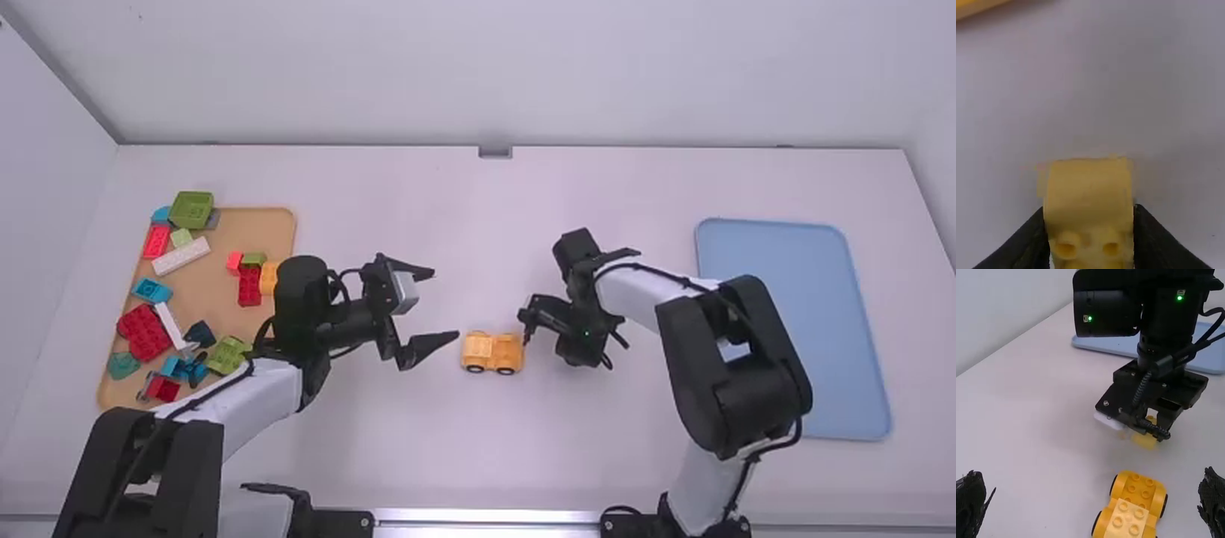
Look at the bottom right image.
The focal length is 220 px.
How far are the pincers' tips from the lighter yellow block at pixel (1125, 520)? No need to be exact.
About 5 inches.
